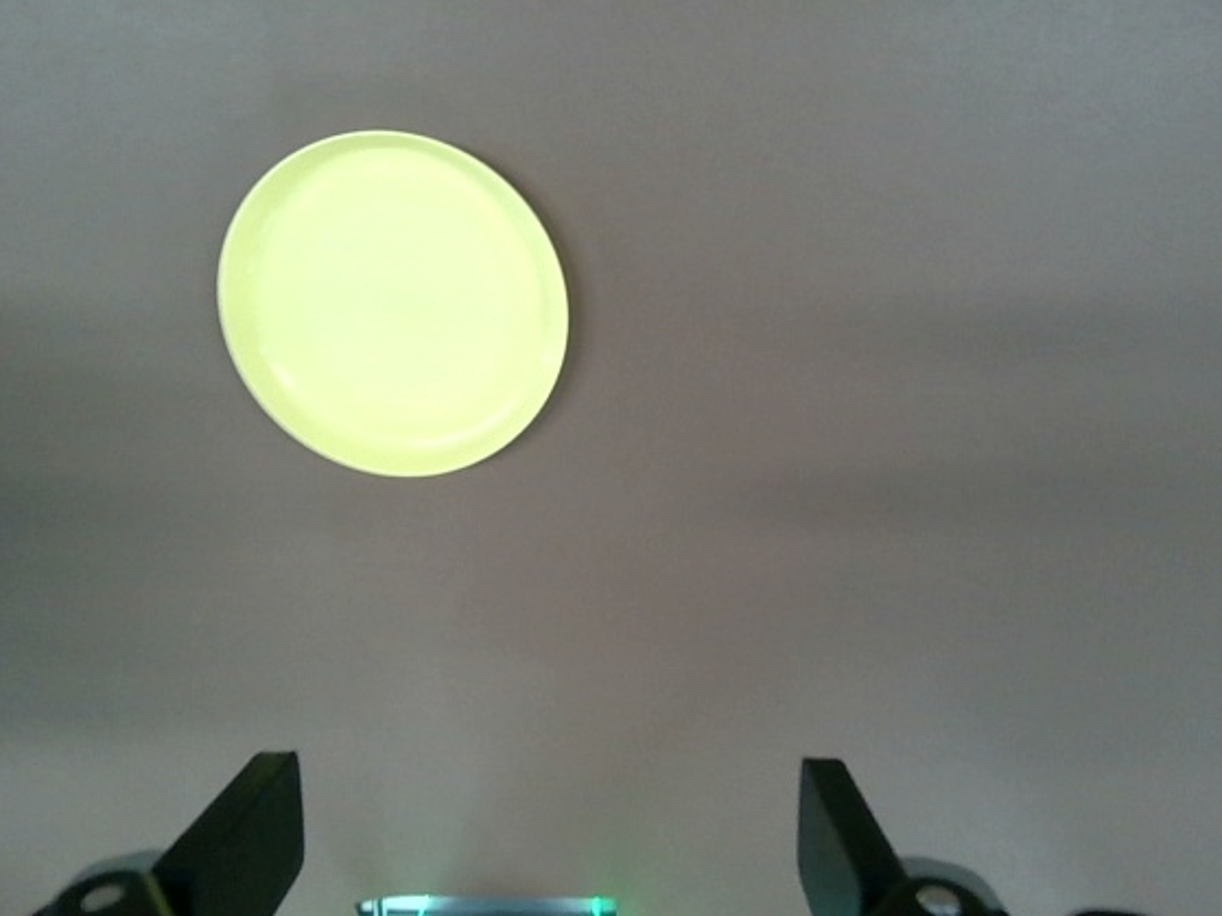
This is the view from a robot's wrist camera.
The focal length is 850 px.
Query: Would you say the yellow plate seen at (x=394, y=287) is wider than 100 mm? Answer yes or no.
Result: Yes.
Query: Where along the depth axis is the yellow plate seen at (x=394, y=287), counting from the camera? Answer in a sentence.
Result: The z-distance from the camera to the yellow plate seen at (x=394, y=287) is 0.457 m.
